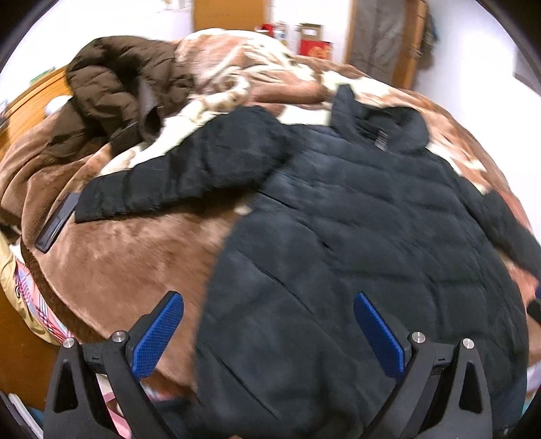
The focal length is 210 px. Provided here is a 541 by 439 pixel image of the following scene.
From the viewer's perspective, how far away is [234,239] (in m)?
0.21

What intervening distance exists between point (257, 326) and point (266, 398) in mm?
61

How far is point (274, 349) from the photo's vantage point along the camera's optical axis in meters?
0.14

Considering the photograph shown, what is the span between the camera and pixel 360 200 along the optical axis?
280 mm

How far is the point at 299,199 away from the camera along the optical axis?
0.893ft

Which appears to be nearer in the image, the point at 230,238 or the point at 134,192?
the point at 230,238

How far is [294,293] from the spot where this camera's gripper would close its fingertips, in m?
0.06

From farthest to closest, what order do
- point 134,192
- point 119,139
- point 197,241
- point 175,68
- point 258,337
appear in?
1. point 175,68
2. point 119,139
3. point 134,192
4. point 197,241
5. point 258,337

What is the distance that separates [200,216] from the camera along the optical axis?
0.29m

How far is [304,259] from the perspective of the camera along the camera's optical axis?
20.6 cm

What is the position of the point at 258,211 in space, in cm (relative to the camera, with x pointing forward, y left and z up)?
(25.0, 1.2, 2.5)

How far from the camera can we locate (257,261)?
0.20 meters

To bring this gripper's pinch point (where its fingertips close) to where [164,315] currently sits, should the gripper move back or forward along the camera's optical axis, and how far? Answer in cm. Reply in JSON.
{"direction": "back", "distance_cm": 4.5}

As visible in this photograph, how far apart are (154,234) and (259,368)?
0.22m

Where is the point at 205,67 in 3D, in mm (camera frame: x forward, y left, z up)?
(507, 206, 548)

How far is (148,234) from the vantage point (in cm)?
26.0

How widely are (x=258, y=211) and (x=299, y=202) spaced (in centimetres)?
5.9

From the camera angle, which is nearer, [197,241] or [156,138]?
[197,241]

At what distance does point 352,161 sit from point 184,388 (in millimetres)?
407

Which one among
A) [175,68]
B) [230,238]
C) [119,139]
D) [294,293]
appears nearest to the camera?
[294,293]

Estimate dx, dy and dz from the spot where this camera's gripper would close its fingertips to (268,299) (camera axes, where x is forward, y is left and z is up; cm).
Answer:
(4.2, -0.1, -2.3)

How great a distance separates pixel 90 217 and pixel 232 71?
554 mm

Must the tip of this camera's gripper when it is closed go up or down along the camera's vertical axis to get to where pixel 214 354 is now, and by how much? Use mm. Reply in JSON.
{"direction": "down", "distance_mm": 58}

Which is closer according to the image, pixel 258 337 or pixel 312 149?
pixel 258 337

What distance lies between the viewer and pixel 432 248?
229mm

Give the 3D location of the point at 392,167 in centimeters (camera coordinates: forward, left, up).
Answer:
(33.8, -24.1, 12.5)

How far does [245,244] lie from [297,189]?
12.3 cm
